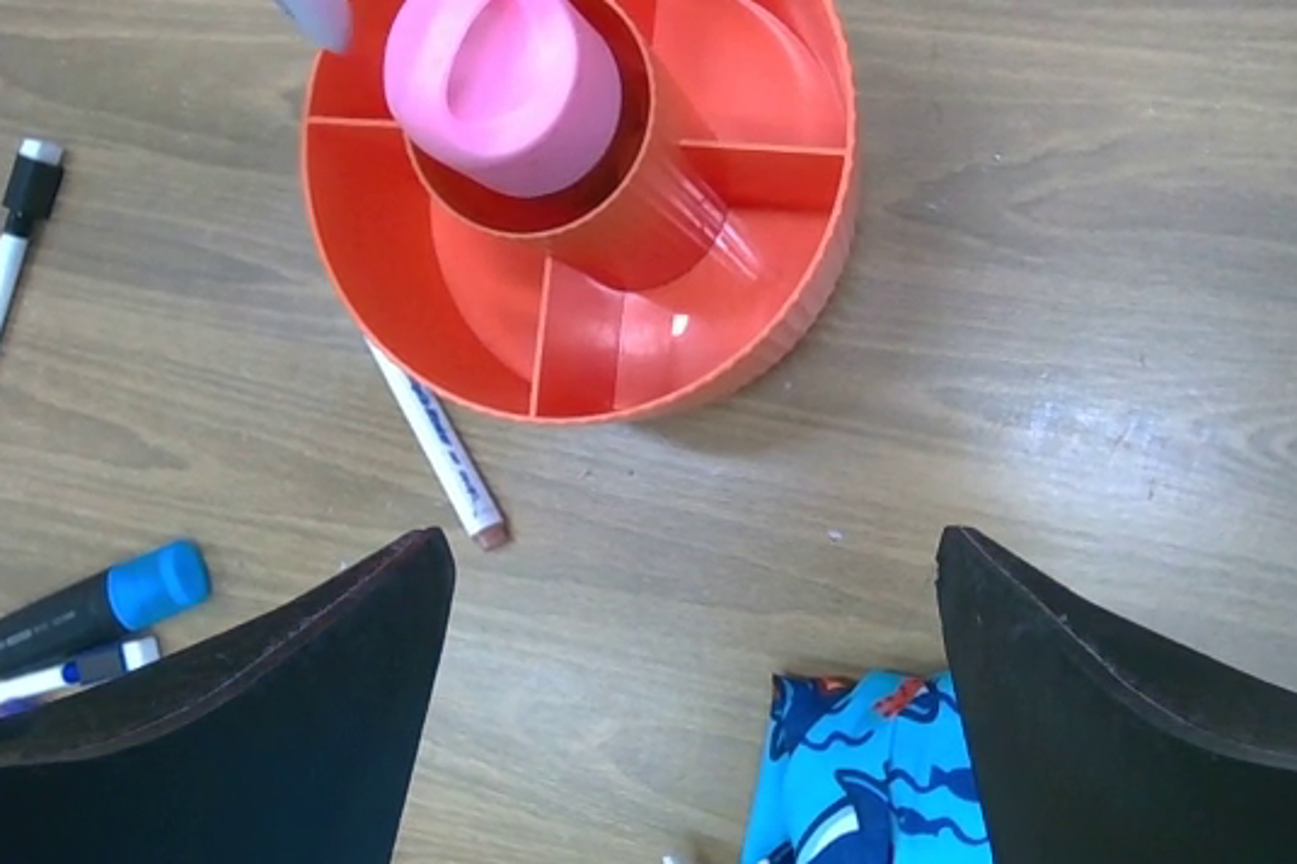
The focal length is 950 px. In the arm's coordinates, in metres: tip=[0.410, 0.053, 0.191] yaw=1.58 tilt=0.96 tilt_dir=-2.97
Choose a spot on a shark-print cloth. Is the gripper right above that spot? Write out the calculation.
Shark-print cloth: at (869, 821)
Where the gripper would land: (830, 521)
Offset right in the image ≈ 0.014 m
Offset up in the image ≈ -0.086 m
Image right, in the arm's axes = (cos(yaw), sin(yaw)) = (cos(1.58), sin(1.58)) = (-0.009, 1.000)
Image up, in the arm's axes = (-sin(yaw), cos(yaw)) = (-1.000, -0.009)
Move = offset right · image right + offset up · image up = 0.014 · (-0.009, 1.000) + (-0.086) · (-1.000, -0.009) = (0.086, 0.015) m
Target = tip + move = (0.410, 0.053) + (0.086, 0.015) = (0.496, 0.068) m
Distance to move = √(0.086² + 0.015²) = 0.087 m
Lined up (within 0.02 m)? 0.087 ≥ 0.02, so no
